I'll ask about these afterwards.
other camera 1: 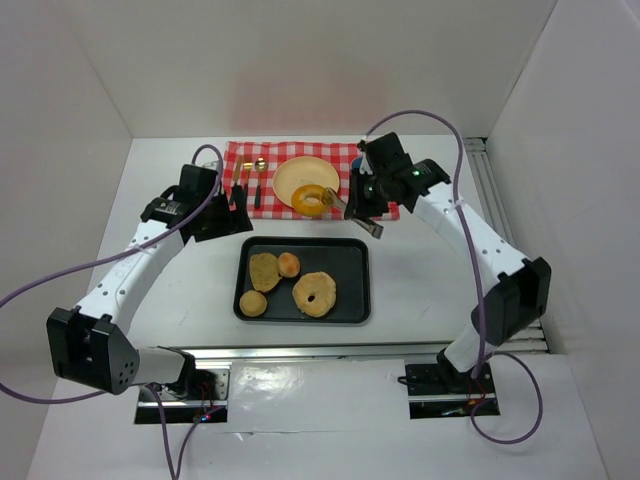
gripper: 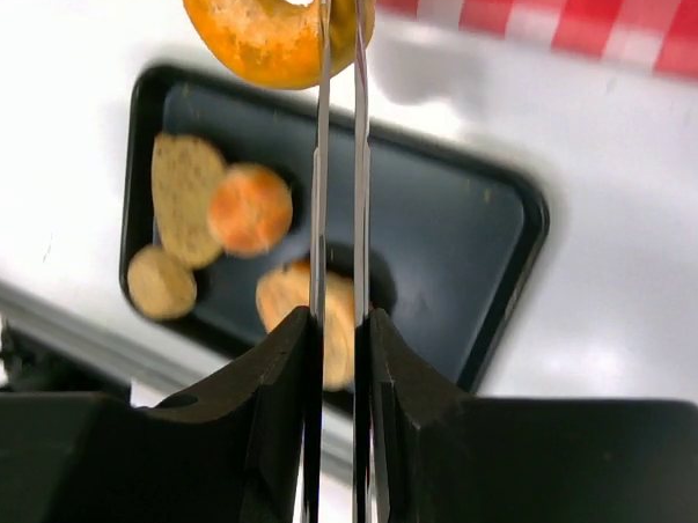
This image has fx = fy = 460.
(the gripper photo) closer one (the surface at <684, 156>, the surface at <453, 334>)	The surface at <684, 156>
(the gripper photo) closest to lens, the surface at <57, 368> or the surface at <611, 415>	The surface at <611, 415>
